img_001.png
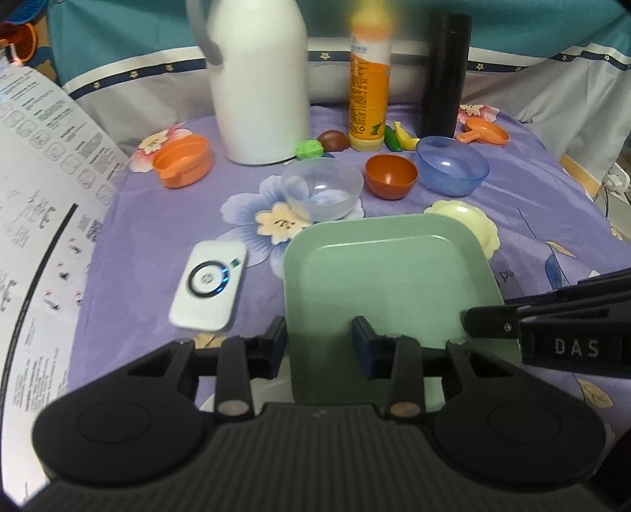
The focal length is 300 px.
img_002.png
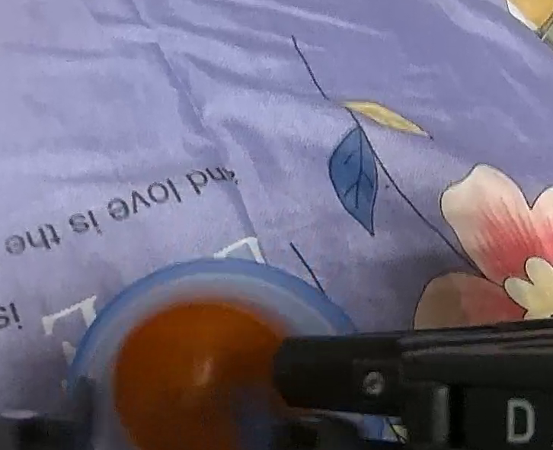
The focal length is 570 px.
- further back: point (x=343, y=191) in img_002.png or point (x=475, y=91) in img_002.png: point (x=475, y=91) in img_002.png
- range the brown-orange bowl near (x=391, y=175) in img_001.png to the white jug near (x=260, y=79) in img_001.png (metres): 0.207
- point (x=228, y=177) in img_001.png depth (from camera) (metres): 0.393
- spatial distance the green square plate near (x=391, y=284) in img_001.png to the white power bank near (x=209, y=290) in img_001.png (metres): 0.164
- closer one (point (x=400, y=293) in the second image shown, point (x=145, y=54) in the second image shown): point (x=400, y=293) in the second image shown
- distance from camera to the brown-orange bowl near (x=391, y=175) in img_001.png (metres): 0.357
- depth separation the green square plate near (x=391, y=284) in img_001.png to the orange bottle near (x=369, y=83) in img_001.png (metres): 0.155
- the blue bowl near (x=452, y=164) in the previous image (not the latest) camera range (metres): 0.394
